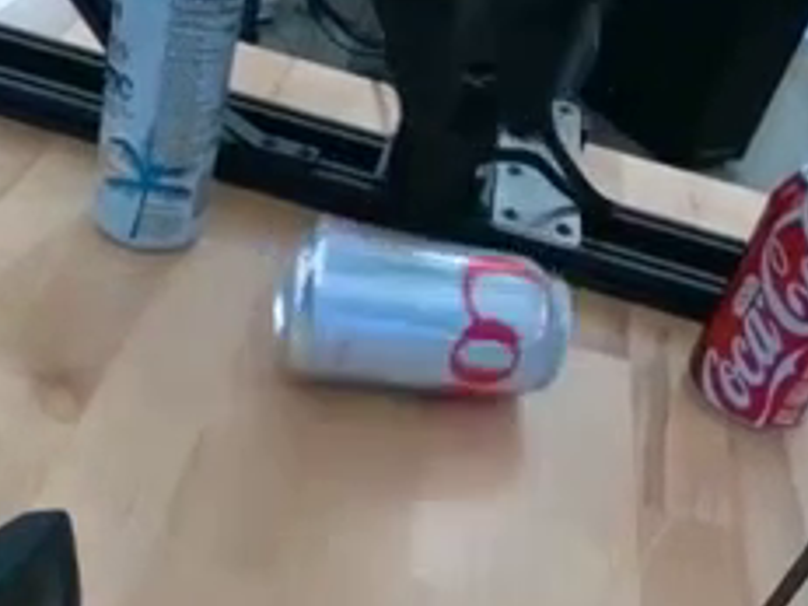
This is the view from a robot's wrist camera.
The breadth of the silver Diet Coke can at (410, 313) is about 61 millimetres.
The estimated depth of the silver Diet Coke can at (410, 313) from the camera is 477 millimetres.
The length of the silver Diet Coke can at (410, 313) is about 130 millimetres.
